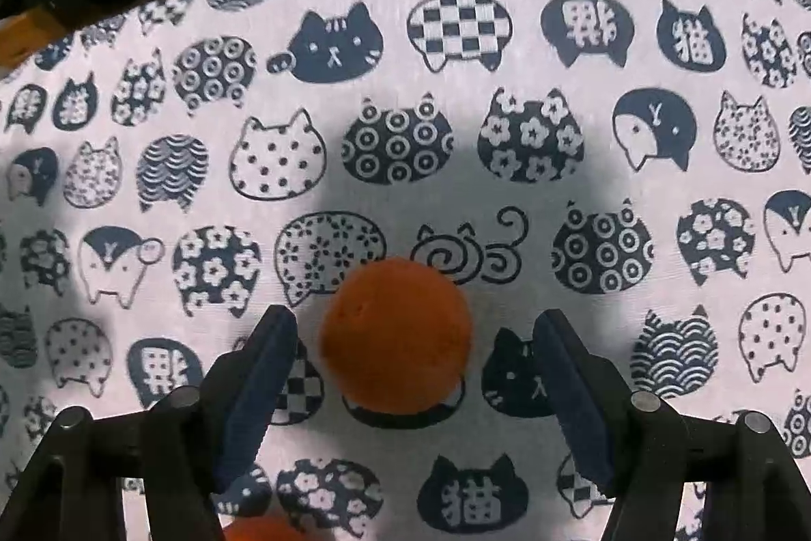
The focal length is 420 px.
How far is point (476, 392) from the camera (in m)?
0.14
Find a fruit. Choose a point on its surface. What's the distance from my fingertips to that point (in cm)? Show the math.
Where the fingertips would meet: pixel (414, 325), depth ≈ 12.9 cm
Fruit: pixel (396, 326), depth ≈ 10.8 cm
Forward = object depth - fingertip depth = 10.8 - 12.9 = -2.1 cm
Right of the fingertips ≈ -0.5 cm
Down from the fingertips ≈ -0.6 cm
Total distance = √(forward² + right² + down²) = √((-2.1)² + (-0.5)² + (-0.6)²) = 2.2 cm
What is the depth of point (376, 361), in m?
0.11
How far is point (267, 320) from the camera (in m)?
0.10
